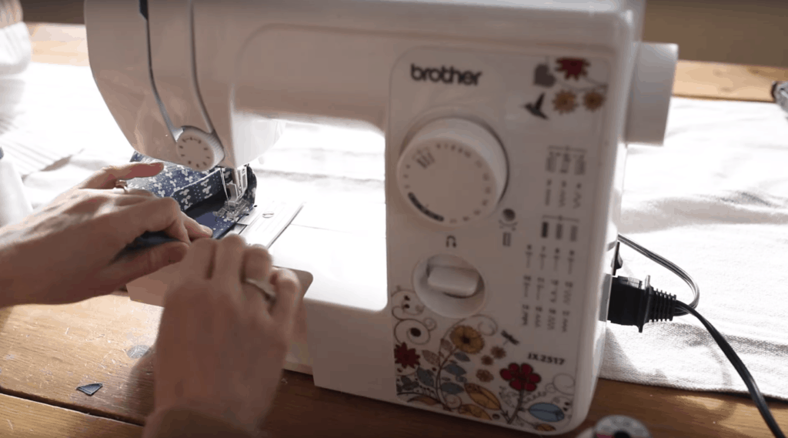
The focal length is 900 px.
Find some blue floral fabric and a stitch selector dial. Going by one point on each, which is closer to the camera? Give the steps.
Blue floral fabric: pixel (194, 196), depth ≈ 61.2 cm
Stitch selector dial: pixel (452, 172), depth ≈ 46.4 cm
Comparison: 46.4 < 61.2
Answer: stitch selector dial
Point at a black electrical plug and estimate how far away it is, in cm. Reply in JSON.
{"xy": [638, 302], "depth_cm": 56.2}
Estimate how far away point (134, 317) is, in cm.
62.1
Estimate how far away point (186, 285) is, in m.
0.472
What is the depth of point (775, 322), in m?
0.605
